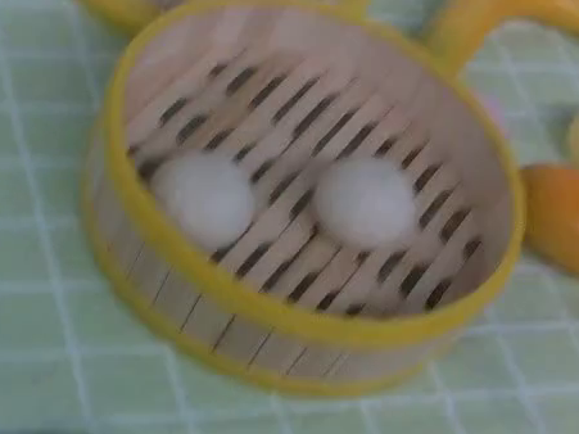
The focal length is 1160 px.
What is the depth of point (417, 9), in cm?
79.2
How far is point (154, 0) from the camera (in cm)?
65.7
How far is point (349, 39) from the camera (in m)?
0.636
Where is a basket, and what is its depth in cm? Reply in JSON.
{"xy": [257, 76], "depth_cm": 65.2}
